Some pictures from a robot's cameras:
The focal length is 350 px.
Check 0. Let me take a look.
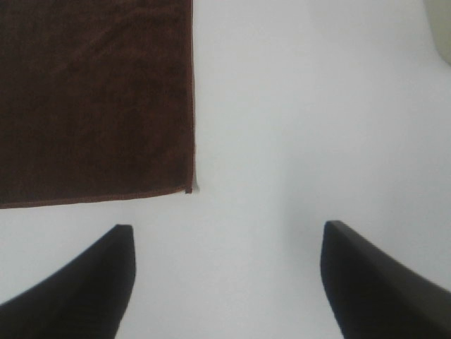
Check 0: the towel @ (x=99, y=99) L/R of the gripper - left
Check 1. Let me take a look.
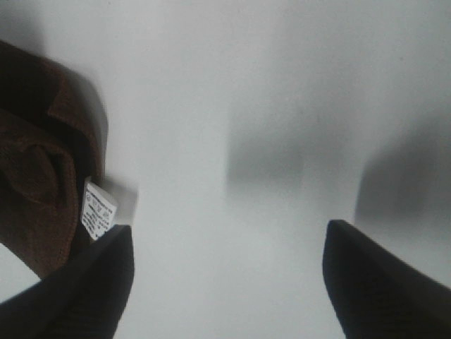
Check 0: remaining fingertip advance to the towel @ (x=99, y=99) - 0.228 metres
